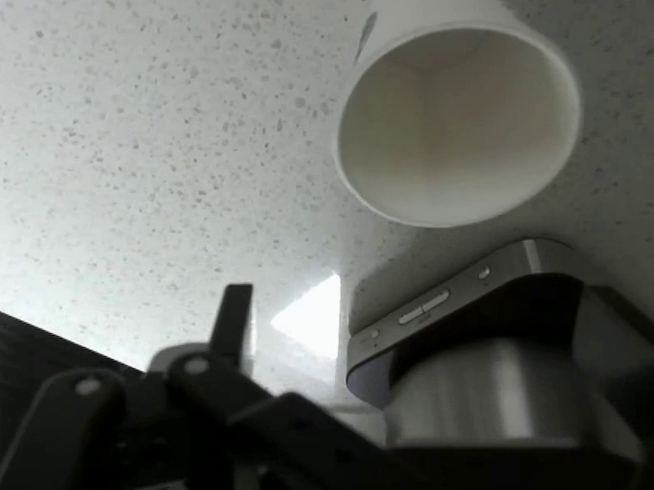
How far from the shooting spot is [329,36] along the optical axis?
272mm

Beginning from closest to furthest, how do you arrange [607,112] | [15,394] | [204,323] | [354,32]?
[354,32]
[607,112]
[204,323]
[15,394]

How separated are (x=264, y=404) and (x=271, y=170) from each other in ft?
0.803

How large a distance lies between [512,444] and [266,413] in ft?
0.874

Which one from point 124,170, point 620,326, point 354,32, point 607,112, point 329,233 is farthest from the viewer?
point 329,233

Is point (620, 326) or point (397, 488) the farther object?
point (620, 326)

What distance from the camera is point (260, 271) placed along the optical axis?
390mm

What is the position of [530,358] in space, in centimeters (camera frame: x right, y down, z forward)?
(11.7, 6.6, 35.1)

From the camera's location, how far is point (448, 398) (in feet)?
1.153

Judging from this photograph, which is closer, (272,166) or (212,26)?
(212,26)

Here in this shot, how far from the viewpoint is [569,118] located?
193mm

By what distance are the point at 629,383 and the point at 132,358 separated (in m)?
0.403

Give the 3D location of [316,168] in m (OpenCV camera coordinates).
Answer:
(-0.006, -0.042, 0.328)

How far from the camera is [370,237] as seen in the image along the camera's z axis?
364 mm

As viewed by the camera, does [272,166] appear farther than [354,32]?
Yes

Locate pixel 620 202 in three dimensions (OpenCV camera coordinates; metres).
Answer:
(0.162, -0.024, 0.339)

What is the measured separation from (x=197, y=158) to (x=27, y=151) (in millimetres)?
96

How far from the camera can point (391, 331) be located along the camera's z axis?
14.81 inches

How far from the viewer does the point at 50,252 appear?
38.4cm

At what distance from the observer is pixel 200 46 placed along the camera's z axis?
27.8 cm

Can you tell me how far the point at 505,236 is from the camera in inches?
14.05

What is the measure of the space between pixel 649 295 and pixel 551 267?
10.6 centimetres

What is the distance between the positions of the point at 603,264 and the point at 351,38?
8.50 inches
